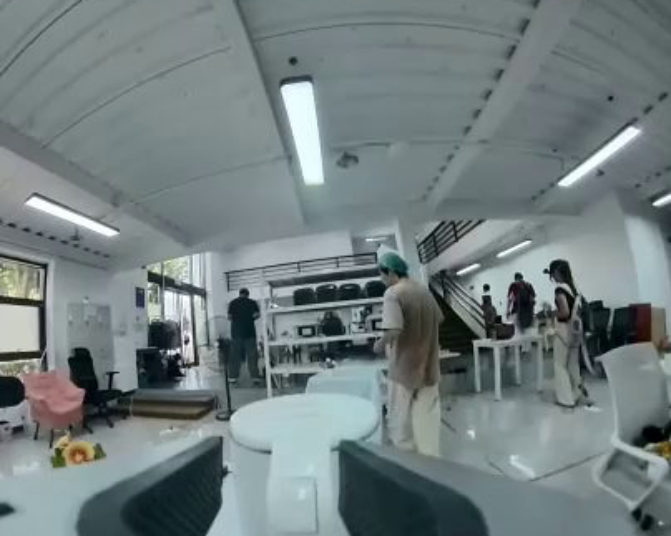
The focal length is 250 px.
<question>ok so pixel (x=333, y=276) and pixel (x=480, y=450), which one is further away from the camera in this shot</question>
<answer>pixel (x=333, y=276)</answer>
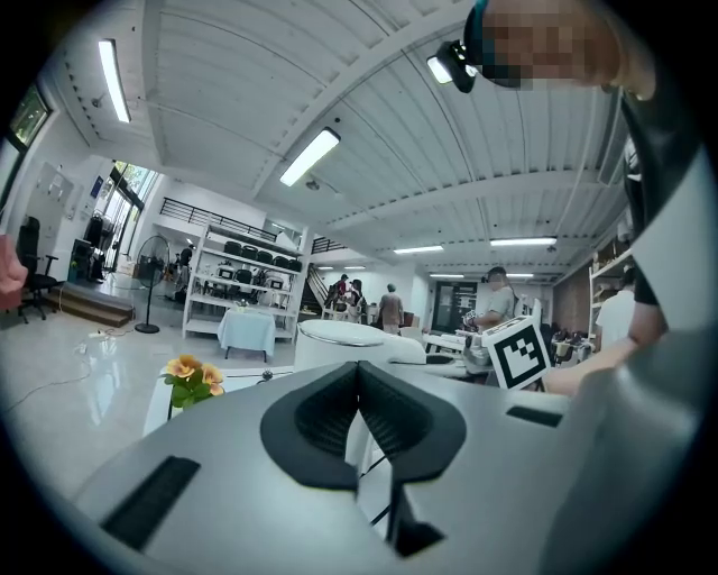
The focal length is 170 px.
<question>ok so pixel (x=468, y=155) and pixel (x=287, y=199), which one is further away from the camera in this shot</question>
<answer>pixel (x=287, y=199)</answer>
